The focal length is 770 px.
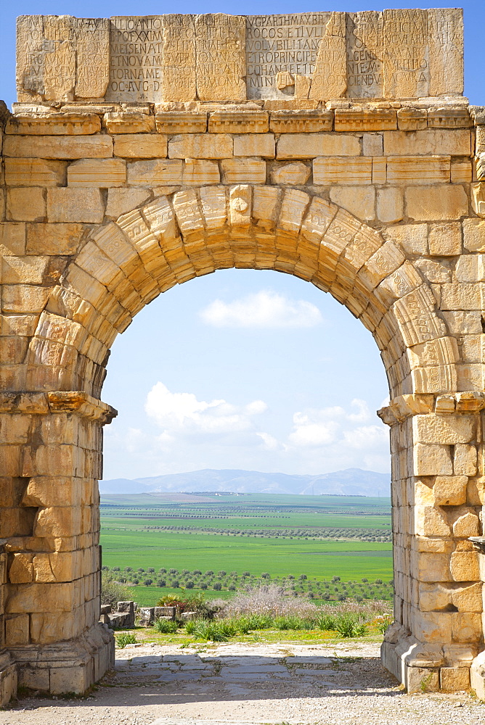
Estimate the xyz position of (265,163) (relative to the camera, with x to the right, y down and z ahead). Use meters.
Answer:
(0.25, -2.15, 8.36)

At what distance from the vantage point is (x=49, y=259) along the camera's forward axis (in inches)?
328

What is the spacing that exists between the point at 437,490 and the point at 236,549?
53.0 m

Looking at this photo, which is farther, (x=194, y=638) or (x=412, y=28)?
(x=194, y=638)

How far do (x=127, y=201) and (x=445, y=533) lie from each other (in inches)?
189

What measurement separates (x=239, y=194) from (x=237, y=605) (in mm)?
12749

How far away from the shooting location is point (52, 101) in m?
8.45

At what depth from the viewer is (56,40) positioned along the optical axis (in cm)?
855

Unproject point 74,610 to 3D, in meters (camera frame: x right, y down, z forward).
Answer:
(-1.71, 2.53, 7.88)

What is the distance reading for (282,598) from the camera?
20719mm

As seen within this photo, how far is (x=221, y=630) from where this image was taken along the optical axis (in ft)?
39.0

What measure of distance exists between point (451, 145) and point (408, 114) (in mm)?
583

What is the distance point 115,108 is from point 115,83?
40cm

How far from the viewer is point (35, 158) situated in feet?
27.5

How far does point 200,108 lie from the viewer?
27.3ft

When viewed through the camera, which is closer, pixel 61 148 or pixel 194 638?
pixel 61 148

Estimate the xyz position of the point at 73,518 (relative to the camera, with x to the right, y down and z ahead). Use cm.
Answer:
(-174, 161, 800)

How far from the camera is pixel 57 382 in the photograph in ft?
26.5

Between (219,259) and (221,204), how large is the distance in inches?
50.0

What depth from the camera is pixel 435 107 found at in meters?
8.25
